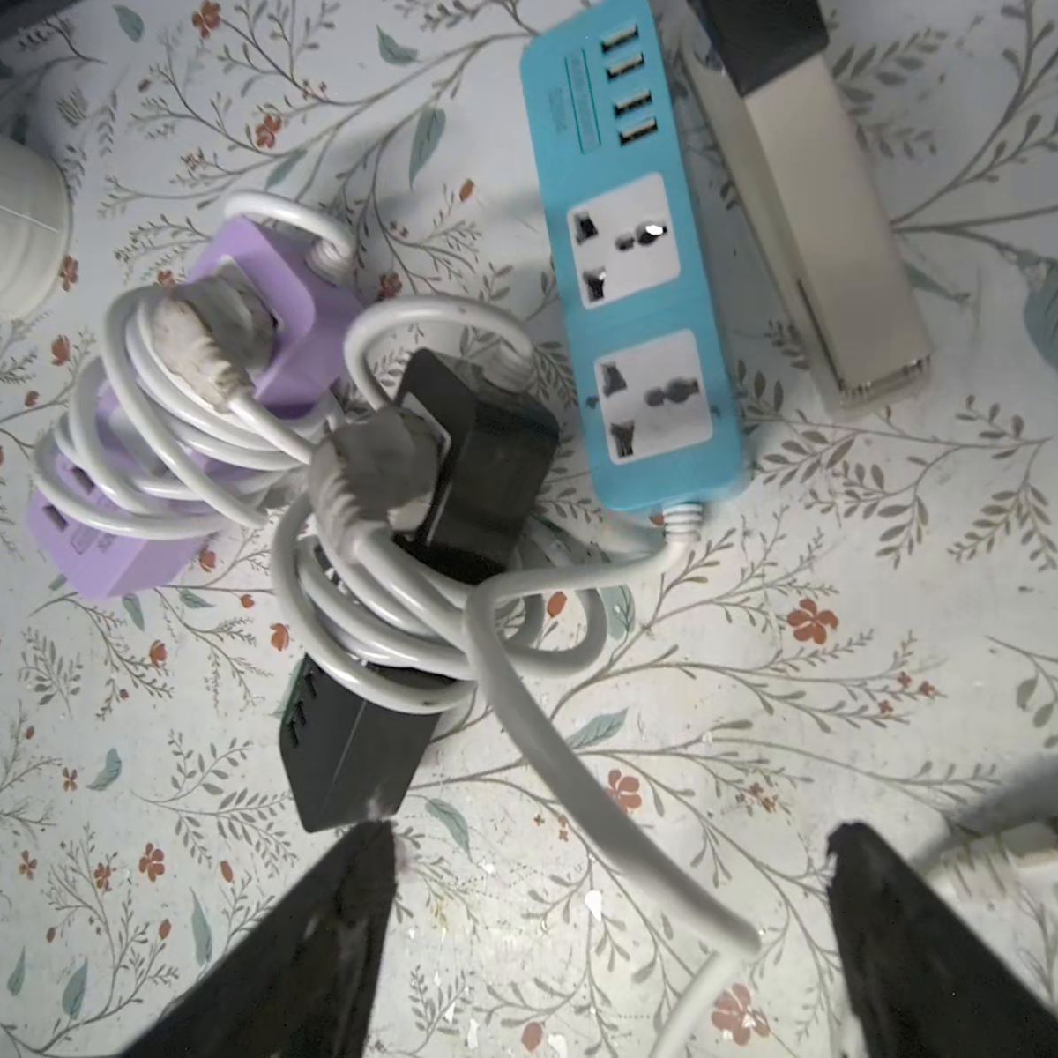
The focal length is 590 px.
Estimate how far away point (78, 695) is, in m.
0.308
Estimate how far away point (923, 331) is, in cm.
16.1
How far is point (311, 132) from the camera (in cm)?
27.2
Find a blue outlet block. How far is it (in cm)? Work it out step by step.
Pixel: (663, 431)
Opposite edges: (556, 269), (700, 243)
Size in the image = sqrt((700 - 556)^2 + (269 - 243)^2) = 146 px
Physical size ≈ 4.9 cm
Depth = focal length * physical size / size in the image = 590 * 4.9 / 146 = 19.8 cm
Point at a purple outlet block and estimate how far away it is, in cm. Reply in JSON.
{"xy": [110, 567], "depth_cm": 23.8}
